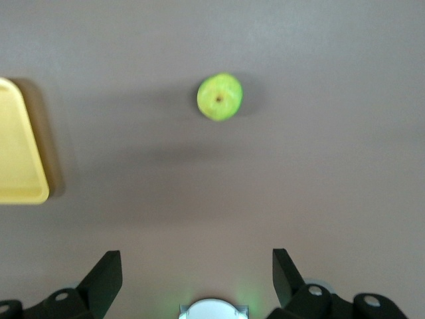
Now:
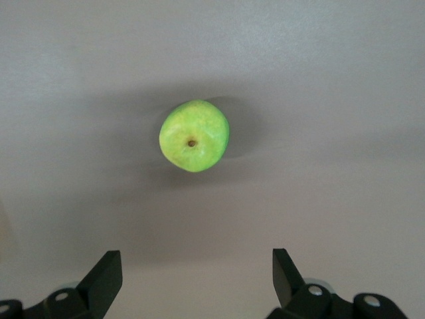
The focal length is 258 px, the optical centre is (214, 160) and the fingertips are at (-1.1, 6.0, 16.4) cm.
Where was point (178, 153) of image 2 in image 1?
[210, 106]
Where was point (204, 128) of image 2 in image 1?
[228, 89]
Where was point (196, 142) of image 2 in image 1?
[222, 99]
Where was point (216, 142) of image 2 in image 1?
[235, 100]
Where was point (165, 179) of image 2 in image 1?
[192, 131]
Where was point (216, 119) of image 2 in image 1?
[236, 85]
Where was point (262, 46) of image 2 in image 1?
[268, 37]
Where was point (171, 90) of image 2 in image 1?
[204, 65]
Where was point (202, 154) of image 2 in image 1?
[225, 106]
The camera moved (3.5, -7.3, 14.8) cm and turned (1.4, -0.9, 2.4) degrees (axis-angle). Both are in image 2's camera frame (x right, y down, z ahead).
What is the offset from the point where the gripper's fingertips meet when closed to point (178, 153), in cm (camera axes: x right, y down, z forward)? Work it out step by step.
Match in image 1: (210, 106)
Lens distortion: small
Without the rotation = (210, 106) rotated by (-1.4, 0.9, -2.4) degrees = (212, 113)
Disparity in y = 113 - 153 = -40 px
Pixels from centre = 113 - 160 = -47 px
Depth = (focal length * move down - pixels from centre * move ahead) / disparity = (258 * (-7.3) - (-47) * 14.8) / (-40) = (-1883.4 - (-695.6)) / (-40) = -1187.8 / (-40) = 29.7 cm
Right of the camera = (x - centre x) * depth / focal length = (178 - 214) * 29.7 / 258 = -4.1 cm
Down from the camera = (y - centre y) * depth / focal length = (153 - 160) * 29.7 / 258 = -0.8 cm
Offset = (right, down, depth) - fingertips = (-4.1, -0.8, 29.7) - (-1.1, 6.0, 16.4) = (-3.0, -6.8, 13.3) cm
Between the fingers? no
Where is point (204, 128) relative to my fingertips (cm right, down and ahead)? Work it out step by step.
Match in image 1: (228, 89)
Lens distortion: small
Without the rotation = (228, 89) rotated by (-1.4, 0.9, -2.4) degrees = (229, 95)
Disparity in y = 95 - 128 = -33 px
Pixels from centre = 95 - 160 = -65 px
Depth = (focal length * move down - pixels from centre * move ahead) / disparity = (258 * (-7.3) - (-65) * 14.8) / (-33) = (-1883.4 - (-962)) / (-33) = -921.4 / (-33) = 27.9 cm
Right of the camera = (x - centre x) * depth / focal length = (204 - 214) * 27.9 / 258 = -1.1 cm
Down from the camera = (y - centre y) * depth / focal length = (128 - 160) * 27.9 / 258 = -3.5 cm
Offset = (right, down, depth) - fingertips = (-1.1, -3.5, 27.9) - (-1.1, 6.0, 16.4) = (0.0, -9.5, 11.5) cm
Between the fingers? no
